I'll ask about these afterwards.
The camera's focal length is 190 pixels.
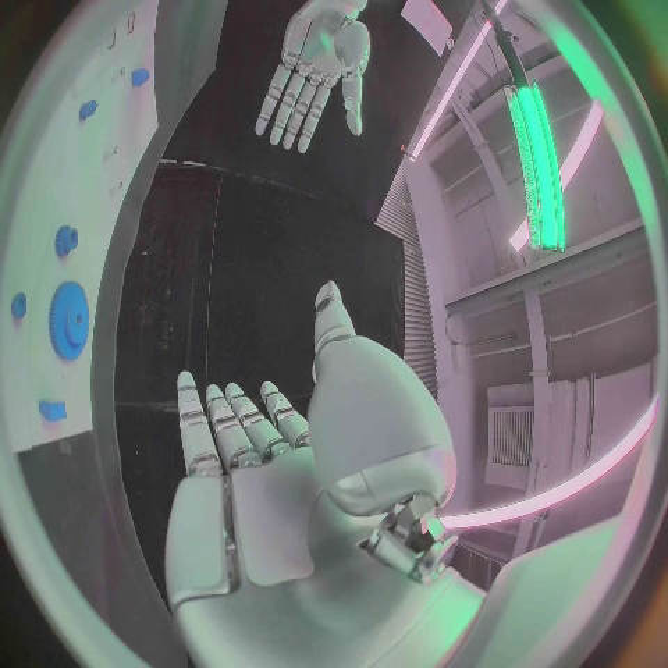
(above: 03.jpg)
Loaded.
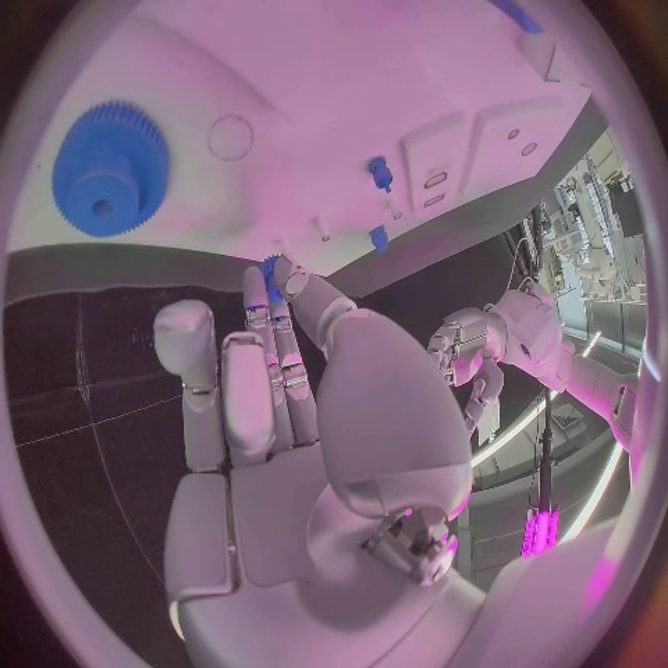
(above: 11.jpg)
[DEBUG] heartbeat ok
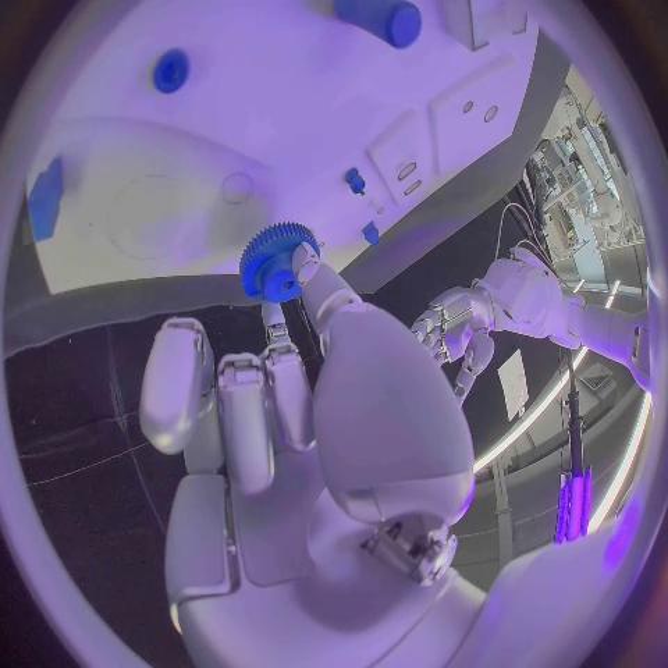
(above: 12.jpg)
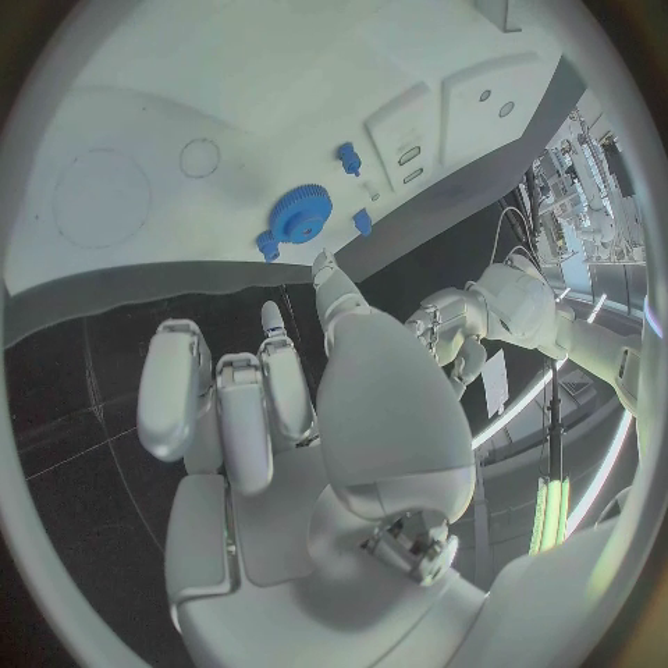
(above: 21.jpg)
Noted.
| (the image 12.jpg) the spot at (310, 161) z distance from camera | 120 mm |
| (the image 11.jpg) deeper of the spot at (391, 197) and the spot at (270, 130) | The spot at (391, 197) |
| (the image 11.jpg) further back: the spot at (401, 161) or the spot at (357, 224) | The spot at (357, 224) |
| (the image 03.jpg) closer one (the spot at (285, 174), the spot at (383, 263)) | The spot at (285, 174) |
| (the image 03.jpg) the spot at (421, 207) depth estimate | 1610 mm |
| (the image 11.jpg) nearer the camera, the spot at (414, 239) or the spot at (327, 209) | The spot at (327, 209) |
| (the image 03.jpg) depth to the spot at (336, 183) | 892 mm |
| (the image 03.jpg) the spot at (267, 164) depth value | 717 mm |
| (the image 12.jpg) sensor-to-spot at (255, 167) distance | 103 mm |
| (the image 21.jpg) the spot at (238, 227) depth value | 145 mm |
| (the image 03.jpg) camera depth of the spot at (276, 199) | 797 mm |
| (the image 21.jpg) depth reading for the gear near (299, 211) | 145 mm |
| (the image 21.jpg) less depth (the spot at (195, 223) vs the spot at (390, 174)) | The spot at (195, 223) |
